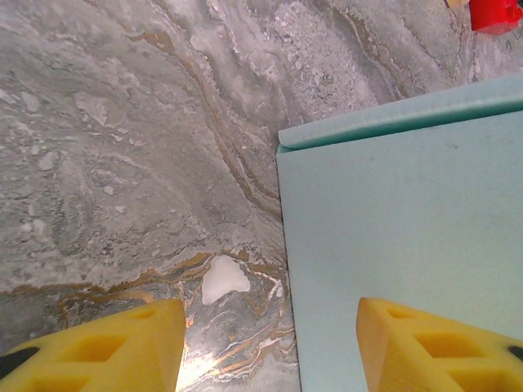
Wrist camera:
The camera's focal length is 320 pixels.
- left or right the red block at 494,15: Right.
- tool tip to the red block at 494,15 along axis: 234 millimeters.
